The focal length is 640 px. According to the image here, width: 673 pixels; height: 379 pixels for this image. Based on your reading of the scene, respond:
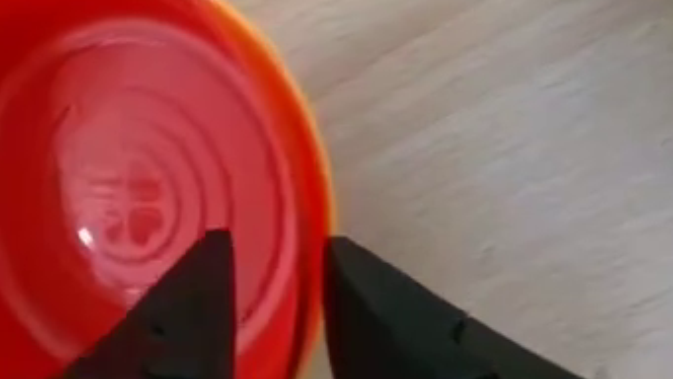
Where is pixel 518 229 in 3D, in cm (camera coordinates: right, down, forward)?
(4.8, 1.1, 18.3)

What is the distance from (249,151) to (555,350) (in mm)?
97

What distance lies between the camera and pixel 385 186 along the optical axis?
18.5 centimetres

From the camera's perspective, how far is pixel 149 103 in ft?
0.519

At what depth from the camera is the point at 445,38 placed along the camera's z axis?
18.5 cm

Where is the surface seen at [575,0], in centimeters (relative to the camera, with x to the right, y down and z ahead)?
(6.4, -5.1, 18.3)

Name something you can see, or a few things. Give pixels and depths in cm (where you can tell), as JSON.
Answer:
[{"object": "orange mini bowl", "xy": [318, 186]}, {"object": "red mini bowl", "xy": [46, 164], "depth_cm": 16.4}]

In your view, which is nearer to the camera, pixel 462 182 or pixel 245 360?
pixel 245 360

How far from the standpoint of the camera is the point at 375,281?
88 mm

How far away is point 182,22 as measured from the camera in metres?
0.148

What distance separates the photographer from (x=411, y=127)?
185mm

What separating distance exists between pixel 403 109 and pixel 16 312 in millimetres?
120

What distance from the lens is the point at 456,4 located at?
0.605ft

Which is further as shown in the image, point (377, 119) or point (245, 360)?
point (377, 119)

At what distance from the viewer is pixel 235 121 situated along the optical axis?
155mm

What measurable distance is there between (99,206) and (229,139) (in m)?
0.042

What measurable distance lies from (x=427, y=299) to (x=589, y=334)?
0.114m
